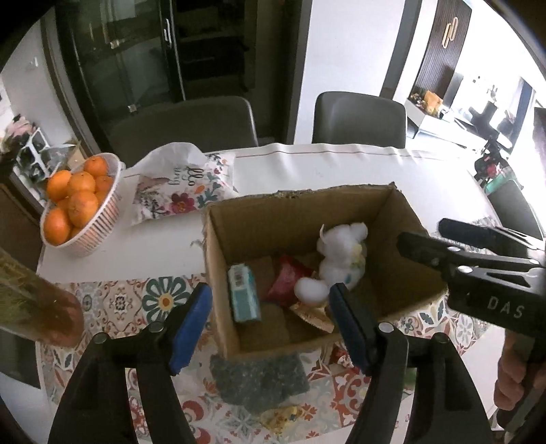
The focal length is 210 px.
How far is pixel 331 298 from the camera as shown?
0.11 metres

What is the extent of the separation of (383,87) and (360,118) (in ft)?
9.09

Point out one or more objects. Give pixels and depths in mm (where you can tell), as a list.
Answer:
- red snack packet [287, 280]: 275 mm
- floral tissue pouch [184, 188]: 329 mm
- white plush toy [341, 259]: 242 mm
- teal tissue pack [244, 297]: 237 mm
- yellow wrapper [280, 415]
- open cardboard box [300, 208]: 228 mm

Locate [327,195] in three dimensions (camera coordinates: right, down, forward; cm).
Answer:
(6.1, -4.0, 21.7)

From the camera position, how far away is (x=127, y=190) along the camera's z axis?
39.1 cm

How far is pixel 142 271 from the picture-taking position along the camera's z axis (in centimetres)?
30.7

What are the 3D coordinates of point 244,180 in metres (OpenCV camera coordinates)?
(-0.052, -0.105, 0.416)

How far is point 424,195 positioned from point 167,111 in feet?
2.17

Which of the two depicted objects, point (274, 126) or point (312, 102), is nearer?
point (312, 102)

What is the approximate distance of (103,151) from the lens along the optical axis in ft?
3.80

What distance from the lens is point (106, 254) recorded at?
31.5cm

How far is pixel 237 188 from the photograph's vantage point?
1.331 feet

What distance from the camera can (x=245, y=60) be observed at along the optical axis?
1.02 metres

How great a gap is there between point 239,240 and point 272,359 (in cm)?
15.8

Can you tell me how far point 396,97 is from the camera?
6.526ft

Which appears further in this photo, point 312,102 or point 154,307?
point 312,102

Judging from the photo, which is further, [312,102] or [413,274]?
[312,102]

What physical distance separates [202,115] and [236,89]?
1.08 meters
